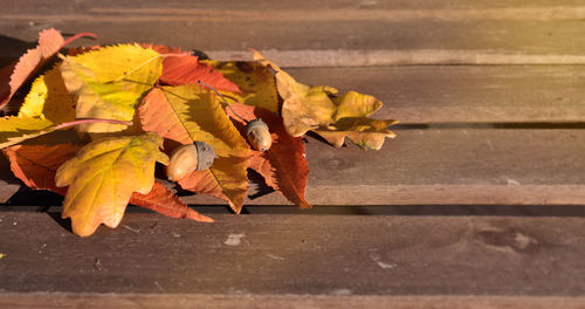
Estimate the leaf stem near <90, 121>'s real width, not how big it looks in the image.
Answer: About 0.002 metres
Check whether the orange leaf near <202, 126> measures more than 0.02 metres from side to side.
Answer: Yes
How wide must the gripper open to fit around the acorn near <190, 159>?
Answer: About 0.015 metres
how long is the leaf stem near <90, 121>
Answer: About 0.041 metres
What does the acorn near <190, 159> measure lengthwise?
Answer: About 0.028 metres
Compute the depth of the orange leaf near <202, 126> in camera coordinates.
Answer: About 0.441 metres
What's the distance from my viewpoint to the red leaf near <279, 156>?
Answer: About 0.442 metres
